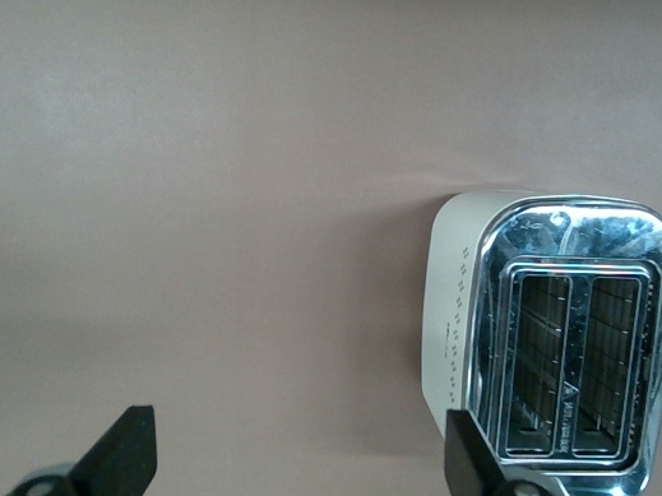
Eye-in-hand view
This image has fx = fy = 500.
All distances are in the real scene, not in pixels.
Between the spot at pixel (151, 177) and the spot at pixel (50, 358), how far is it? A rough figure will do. Around 23 centimeters
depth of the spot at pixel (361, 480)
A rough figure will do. Around 57 centimeters
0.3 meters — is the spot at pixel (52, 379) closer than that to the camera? No
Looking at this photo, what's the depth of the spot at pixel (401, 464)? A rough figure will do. Around 57 centimeters
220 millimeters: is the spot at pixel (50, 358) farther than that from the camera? Yes
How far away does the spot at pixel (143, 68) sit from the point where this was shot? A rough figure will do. Around 50 centimeters
